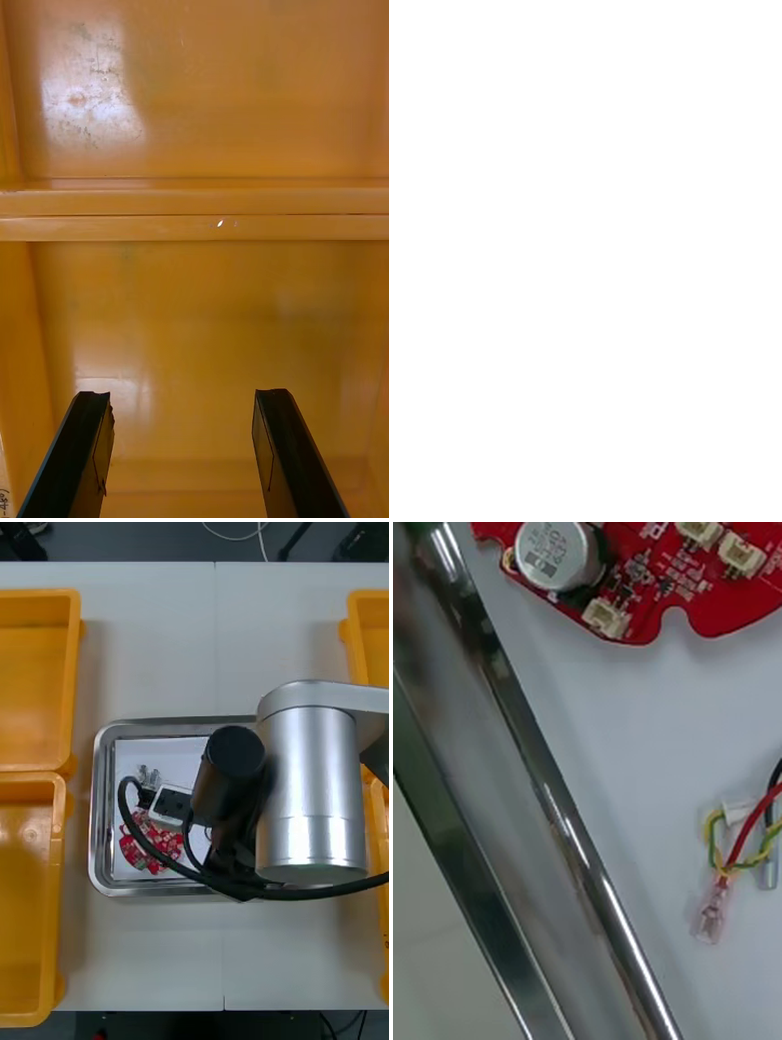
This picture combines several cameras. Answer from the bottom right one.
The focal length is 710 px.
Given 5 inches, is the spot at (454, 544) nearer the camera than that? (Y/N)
N
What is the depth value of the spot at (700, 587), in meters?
0.150 meters
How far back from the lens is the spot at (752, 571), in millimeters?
144 millimeters
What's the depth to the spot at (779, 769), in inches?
6.7 inches
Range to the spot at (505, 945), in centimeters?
16.3 centimeters
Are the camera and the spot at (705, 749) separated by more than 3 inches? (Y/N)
Y
